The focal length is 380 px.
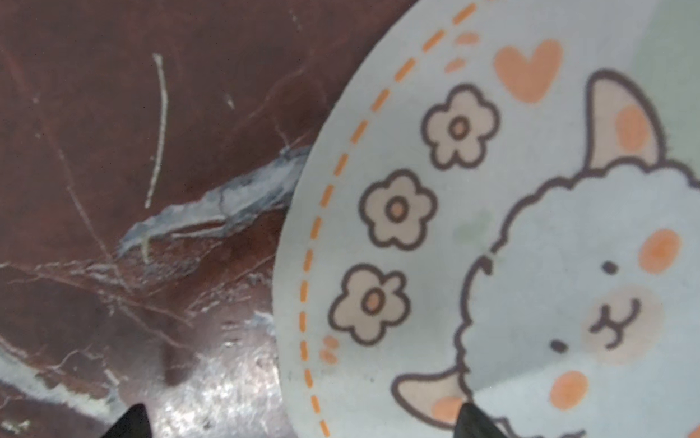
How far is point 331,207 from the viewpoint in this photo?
0.304 ft

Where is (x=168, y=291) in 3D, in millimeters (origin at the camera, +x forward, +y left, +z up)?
(94, 48, -18)

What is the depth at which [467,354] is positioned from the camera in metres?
0.11

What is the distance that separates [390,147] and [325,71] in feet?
0.07

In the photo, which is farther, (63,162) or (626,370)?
(626,370)

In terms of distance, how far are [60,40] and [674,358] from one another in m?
0.17

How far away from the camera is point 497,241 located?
0.10 m

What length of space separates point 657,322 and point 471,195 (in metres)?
0.06

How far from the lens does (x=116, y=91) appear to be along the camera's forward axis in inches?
3.15

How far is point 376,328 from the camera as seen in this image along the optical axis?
0.10 m

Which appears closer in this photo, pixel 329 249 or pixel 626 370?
pixel 329 249

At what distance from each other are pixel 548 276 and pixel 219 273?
0.279 feet

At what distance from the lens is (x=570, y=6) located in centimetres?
8.7

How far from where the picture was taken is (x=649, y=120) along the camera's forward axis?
98mm

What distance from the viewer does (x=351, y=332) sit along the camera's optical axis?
0.10 metres

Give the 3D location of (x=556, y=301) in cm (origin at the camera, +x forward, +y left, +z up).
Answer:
(10.8, -5.3, -2.0)

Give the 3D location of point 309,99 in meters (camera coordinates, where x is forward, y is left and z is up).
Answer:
(0.087, 0.010, 0.026)

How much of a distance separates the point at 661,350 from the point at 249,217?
11.6 centimetres

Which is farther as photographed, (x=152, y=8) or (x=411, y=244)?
(x=411, y=244)

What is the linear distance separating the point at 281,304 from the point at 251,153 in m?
0.04

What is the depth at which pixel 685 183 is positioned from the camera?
10.3 cm
